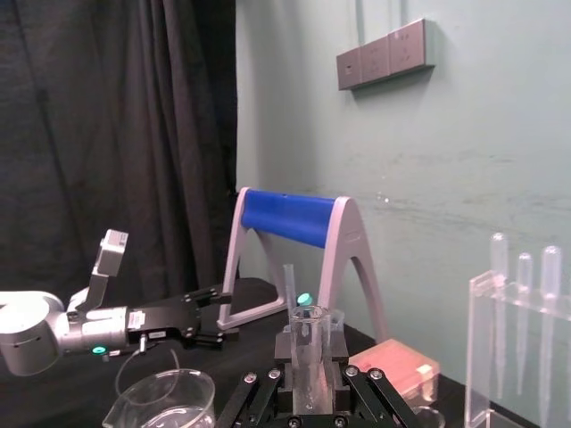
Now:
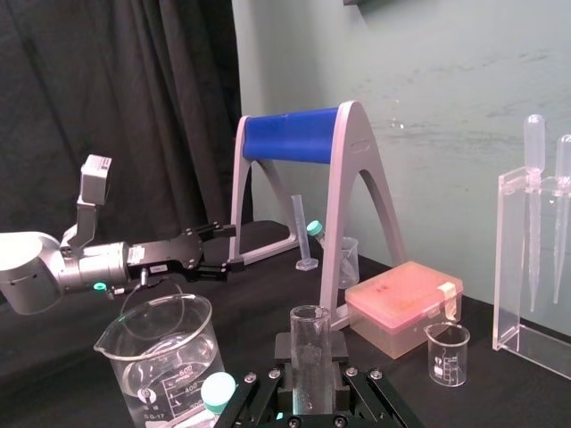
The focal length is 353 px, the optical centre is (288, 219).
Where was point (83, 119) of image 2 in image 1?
[83, 166]
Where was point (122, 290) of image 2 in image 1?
[118, 352]
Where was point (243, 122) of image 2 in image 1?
[243, 193]
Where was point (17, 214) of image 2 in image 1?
[3, 253]
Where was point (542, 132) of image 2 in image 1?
[505, 246]
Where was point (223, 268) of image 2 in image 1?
[219, 338]
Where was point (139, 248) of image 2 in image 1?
[140, 313]
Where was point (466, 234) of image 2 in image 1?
[443, 306]
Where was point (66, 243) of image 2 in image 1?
[74, 309]
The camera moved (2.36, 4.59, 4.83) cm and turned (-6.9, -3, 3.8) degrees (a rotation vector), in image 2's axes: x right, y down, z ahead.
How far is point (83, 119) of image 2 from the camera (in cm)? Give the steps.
In image 1: (83, 166)
Lens distortion: small
With the camera's turn undone = (83, 166) rotated by (6.9, 3, -3.8) degrees = (98, 137)
Disparity in y = 137 - 119 = 18 px
Pixels from centre = 137 - 219 = -82 px
Depth = (focal length · move down - pixels from centre · move ahead) / disparity = (353 · 4.59 - (-82) · 4.83) / 18 = (1620.27 - (-396.06)) / 18 = 2016.33 / 18 = 112.0 cm
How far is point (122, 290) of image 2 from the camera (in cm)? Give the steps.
In image 1: (118, 352)
Lens distortion: small
With the camera's turn undone = (118, 352) rotated by (6.9, 3, -3.8) degrees = (153, 313)
Disparity in x = 153 - 122 = 31 px
Pixels from centre = 153 - 288 = -135 px
Depth = (focal length · move right - pixels from centre · move ahead) / disparity = (353 · 2.36 - (-135) · 4.83) / 31 = (833.08 - (-652.05)) / 31 = 1485.13 / 31 = 47.9 cm
